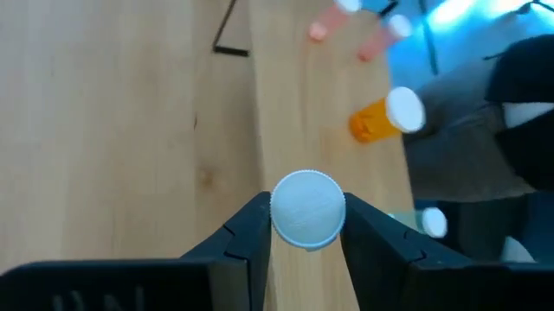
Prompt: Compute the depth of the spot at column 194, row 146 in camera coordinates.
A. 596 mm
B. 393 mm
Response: B

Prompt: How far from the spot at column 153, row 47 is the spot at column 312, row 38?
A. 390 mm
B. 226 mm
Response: B

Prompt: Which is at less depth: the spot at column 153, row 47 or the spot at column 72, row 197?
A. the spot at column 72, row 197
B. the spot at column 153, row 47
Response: A

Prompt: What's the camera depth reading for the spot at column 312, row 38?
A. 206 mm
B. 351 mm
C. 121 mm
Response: B

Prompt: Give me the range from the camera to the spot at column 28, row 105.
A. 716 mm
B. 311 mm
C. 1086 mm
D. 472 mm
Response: B

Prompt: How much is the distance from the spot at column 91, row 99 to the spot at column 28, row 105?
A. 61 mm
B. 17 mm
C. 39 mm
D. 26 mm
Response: A

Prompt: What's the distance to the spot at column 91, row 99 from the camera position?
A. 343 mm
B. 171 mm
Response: A

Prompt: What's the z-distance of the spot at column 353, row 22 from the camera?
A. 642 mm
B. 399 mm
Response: B

